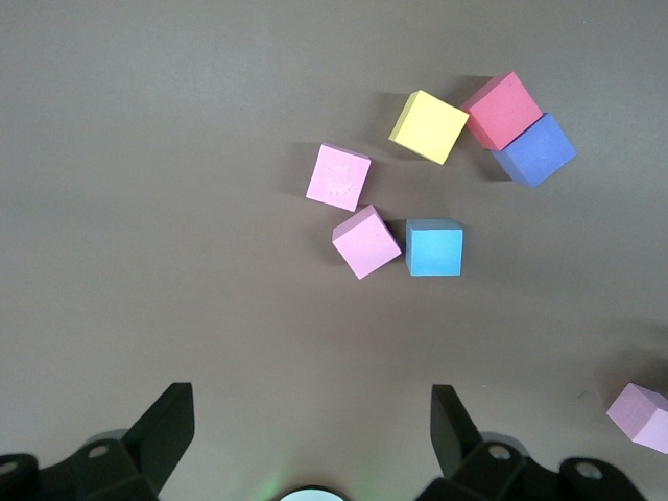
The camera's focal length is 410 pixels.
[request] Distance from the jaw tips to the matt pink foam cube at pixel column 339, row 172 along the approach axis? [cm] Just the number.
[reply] 31.5
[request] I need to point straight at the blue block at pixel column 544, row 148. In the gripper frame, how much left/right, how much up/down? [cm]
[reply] right 24.4, then up 15.6
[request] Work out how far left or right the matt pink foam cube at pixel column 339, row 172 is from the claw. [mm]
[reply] right 12
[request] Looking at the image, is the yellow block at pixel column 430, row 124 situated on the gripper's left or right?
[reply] right
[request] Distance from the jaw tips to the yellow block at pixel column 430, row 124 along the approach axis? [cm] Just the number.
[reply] 30.2
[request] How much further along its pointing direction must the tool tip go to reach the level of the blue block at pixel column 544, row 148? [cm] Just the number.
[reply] 30.7
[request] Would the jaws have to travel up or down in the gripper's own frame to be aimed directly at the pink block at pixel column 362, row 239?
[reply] up
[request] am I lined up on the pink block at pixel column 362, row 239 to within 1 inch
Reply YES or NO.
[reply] NO
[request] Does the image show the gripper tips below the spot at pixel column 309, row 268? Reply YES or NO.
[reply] YES
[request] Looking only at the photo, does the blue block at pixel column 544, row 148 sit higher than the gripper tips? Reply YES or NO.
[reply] YES
